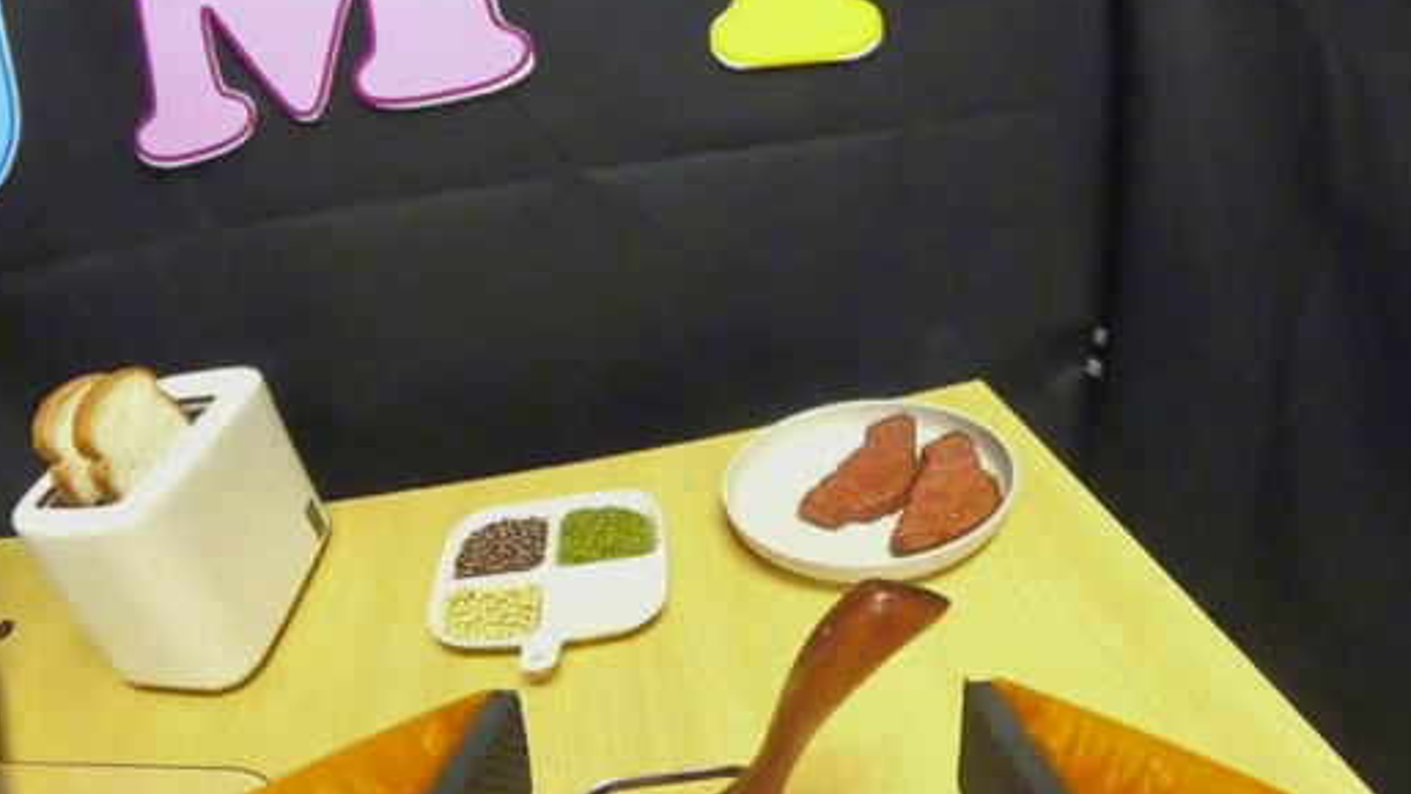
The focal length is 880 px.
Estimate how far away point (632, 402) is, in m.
0.832
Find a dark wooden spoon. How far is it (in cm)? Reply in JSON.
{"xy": [846, 655], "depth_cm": 25.1}
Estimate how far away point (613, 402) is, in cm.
82.6
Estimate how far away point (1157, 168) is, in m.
0.844
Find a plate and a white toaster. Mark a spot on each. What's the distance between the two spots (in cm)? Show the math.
Plate: at (783, 465), depth: about 63.9 cm
White toaster: at (193, 556), depth: about 44.1 cm
Offset across the image: about 36.4 cm
Depth offset = 63.9 - 44.1 = 19.8 cm
Distance = sqrt(offset across the image^2 + depth offset^2) = sqrt(36.4^2 + 19.8^2) = 41.4 cm
